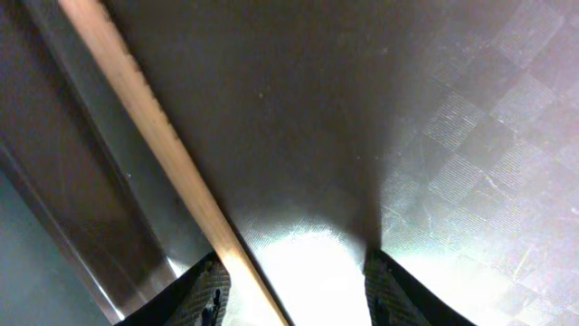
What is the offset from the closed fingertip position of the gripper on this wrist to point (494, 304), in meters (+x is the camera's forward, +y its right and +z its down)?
(0.006, 0.071, 0.015)

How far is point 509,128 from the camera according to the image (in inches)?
2.99

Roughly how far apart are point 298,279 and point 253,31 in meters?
0.075

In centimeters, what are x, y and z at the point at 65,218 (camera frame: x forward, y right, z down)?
(7.7, -6.0, 1.5)

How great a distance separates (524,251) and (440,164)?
4.5cm

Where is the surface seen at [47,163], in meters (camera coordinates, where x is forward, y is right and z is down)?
(0.073, -0.061, 0.000)

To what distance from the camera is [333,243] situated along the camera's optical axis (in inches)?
3.54

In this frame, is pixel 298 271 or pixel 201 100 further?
pixel 298 271

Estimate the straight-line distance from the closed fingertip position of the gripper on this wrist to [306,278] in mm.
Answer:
7

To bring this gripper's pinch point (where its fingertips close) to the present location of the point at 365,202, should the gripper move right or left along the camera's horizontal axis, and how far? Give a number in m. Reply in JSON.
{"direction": "right", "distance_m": 0.022}

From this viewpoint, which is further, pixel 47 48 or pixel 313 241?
pixel 313 241

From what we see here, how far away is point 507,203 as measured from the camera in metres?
0.085

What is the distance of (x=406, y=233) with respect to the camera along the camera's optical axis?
0.291ft

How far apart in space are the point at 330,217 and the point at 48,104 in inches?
3.09

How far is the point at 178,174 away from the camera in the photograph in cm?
8.0

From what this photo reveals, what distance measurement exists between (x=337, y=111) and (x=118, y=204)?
66 mm

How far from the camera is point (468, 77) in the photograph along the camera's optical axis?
0.071 meters

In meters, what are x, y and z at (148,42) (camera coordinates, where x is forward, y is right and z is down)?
(0.067, -0.033, -0.028)

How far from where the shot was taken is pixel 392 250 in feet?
0.300

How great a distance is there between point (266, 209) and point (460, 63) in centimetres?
6.2

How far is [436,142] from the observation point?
77mm

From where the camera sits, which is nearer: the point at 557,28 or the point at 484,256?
the point at 557,28

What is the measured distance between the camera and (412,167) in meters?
0.080

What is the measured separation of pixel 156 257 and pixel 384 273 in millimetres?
69
